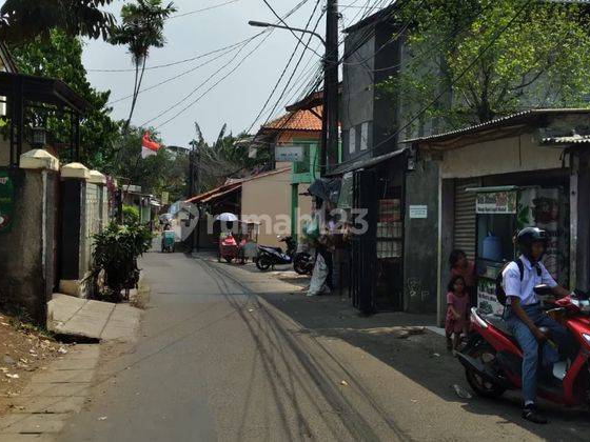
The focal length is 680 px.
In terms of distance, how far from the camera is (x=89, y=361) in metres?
8.65

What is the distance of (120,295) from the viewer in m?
14.5

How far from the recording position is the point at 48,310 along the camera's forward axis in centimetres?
1009

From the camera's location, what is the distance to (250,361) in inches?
351

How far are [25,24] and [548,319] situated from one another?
5.46 metres

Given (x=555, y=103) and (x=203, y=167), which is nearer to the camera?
(x=555, y=103)

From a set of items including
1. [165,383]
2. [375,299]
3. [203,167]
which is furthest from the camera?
[203,167]

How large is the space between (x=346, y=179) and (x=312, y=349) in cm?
746

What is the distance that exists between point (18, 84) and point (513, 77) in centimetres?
945

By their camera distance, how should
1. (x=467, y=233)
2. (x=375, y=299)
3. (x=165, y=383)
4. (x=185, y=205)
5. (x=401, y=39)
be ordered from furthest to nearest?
(x=185, y=205) → (x=401, y=39) → (x=375, y=299) → (x=467, y=233) → (x=165, y=383)

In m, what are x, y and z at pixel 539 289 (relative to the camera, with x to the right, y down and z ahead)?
(2.28, 0.64, 6.45)

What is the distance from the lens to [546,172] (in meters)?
9.27

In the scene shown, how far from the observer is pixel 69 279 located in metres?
12.4

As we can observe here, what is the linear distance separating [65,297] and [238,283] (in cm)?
929

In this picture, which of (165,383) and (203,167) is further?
(203,167)

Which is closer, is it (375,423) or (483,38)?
(375,423)

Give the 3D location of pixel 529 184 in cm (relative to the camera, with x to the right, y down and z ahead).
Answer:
(331, -51, 978)

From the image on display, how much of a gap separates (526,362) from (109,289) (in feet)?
32.9

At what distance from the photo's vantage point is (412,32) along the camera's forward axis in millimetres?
17431

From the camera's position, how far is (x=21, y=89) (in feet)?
34.1

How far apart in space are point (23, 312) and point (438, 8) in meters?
10.5

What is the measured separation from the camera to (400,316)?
13.5 meters

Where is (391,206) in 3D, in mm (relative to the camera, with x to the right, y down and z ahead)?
(1991, -294, 14209)
